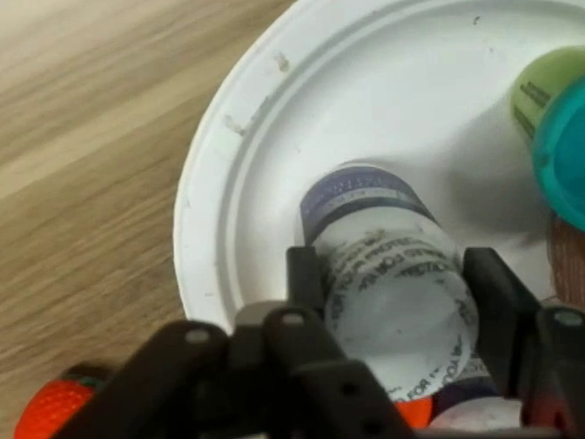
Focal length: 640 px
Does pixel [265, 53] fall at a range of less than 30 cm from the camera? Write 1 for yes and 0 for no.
1

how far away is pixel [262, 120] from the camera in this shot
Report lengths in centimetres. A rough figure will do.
Approximately 21 cm

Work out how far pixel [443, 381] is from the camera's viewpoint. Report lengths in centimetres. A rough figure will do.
Approximately 16 cm

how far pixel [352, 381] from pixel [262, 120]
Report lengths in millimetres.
Approximately 127 mm

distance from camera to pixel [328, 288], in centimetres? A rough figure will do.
Approximately 15 cm

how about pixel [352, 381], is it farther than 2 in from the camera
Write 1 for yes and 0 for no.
1

